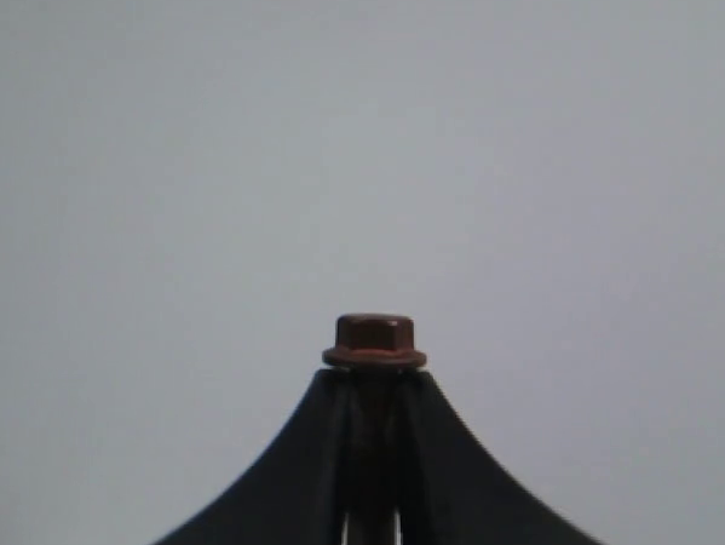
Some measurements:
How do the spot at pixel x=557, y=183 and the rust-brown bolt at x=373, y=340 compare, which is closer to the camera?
The rust-brown bolt at x=373, y=340.

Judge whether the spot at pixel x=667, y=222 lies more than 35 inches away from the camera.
No.

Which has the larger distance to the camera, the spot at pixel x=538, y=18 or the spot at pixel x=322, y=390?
The spot at pixel x=538, y=18.

